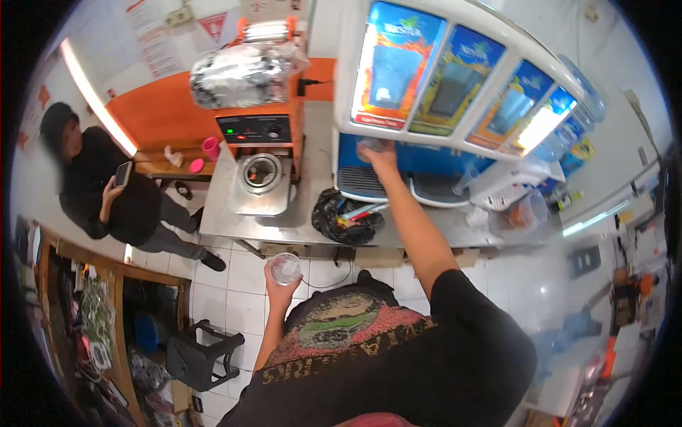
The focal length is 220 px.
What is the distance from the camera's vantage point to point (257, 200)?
59.9 centimetres

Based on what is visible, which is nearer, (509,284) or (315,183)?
(315,183)

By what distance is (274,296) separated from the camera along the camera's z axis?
52.1 centimetres

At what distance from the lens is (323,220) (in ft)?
2.297

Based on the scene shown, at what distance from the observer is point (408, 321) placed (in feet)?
0.805

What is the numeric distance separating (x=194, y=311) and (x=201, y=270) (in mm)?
335

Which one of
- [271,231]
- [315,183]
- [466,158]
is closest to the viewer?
[466,158]

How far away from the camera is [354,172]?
0.760 m

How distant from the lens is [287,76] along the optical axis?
13.59 inches

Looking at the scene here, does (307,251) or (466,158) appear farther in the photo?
(307,251)

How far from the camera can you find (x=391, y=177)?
511mm

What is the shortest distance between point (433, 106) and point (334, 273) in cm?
133.0

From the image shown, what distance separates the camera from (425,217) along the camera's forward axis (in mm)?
456

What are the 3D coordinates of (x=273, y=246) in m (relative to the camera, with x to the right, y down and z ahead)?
(-0.480, 0.251, 1.358)

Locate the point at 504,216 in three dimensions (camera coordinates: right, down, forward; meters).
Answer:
(0.786, 0.041, 0.884)

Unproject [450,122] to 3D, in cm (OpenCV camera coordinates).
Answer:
(22.3, -18.3, 40.6)

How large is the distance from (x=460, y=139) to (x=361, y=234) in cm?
42.6

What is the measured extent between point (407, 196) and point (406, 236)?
0.091 metres

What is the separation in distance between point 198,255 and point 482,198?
170.3 cm

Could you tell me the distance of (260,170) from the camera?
72.4 centimetres

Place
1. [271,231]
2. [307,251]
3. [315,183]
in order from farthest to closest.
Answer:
[307,251] → [315,183] → [271,231]

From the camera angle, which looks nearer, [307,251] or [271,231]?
[271,231]

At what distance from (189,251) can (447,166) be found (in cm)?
150.9
